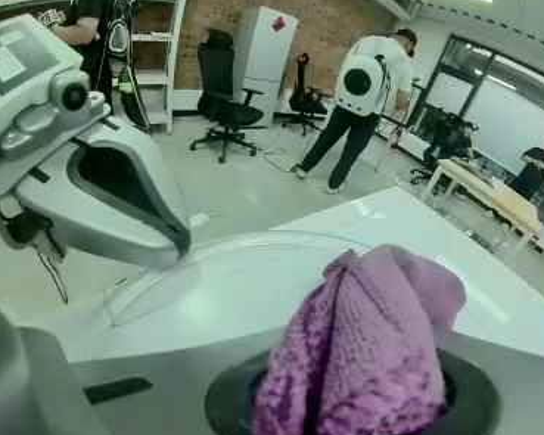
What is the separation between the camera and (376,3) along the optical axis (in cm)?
278.4

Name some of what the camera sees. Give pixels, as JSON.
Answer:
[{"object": "cloth", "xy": [358, 360]}, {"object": "plate", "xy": [218, 273]}]

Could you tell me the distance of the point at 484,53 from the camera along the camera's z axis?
6.729 feet

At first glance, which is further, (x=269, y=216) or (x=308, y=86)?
(x=308, y=86)

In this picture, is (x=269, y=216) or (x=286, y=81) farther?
(x=286, y=81)

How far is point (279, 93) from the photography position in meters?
3.38

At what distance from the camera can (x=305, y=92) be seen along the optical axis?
3230 millimetres

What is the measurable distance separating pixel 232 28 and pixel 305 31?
1160 mm

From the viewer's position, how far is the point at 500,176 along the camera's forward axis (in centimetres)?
241.1

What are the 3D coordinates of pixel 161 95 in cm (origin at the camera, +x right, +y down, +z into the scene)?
(-139.5, -138.9, 252.7)

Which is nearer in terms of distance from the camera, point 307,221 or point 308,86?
point 307,221

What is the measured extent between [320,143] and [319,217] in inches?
79.08

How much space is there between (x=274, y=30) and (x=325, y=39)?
4.471ft

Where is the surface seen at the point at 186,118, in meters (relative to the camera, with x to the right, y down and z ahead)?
(-1.187, -1.261, 2.926)

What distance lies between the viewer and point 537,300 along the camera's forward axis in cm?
13.8

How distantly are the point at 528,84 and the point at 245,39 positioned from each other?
4.36 m

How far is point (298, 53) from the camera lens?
120.16 inches

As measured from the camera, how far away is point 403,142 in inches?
147.52
